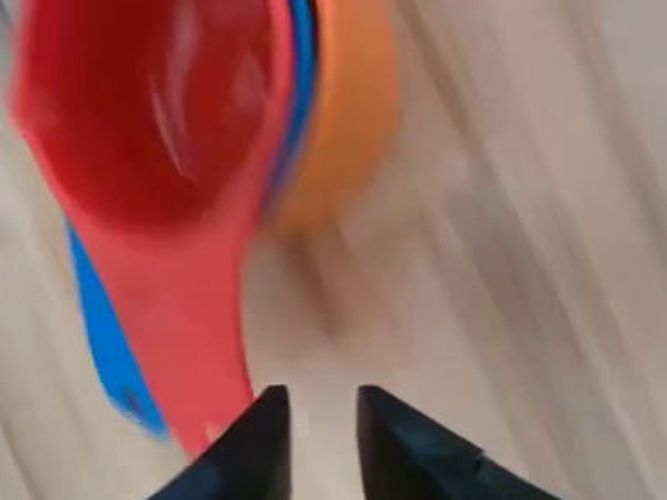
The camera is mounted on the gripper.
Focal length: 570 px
The distance between the lens and the red handle near (199, 369) is 131 mm.
Aligning the TCP with the red handle near (199, 369) requires a shift to the left.
